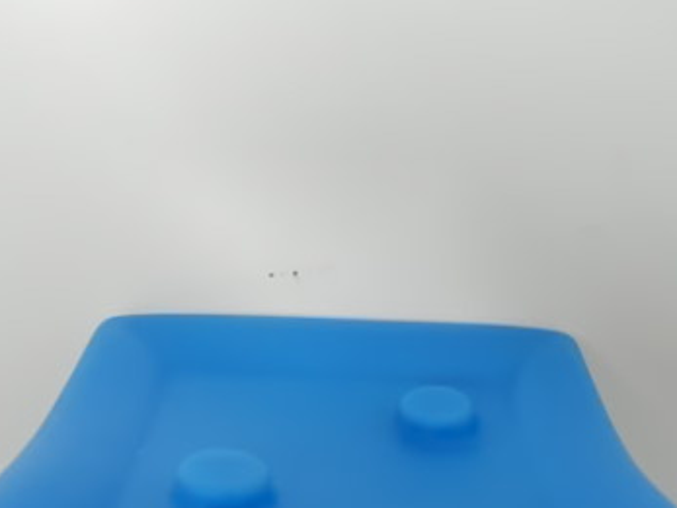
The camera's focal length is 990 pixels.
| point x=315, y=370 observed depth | 97 millimeters |
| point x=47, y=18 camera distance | 102 millimeters |
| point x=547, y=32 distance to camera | 102 millimeters |
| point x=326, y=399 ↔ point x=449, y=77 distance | 36 millimeters |
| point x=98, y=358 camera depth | 96 millimeters |
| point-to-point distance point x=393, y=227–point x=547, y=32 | 25 millimeters |
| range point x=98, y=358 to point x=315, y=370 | 21 millimeters |
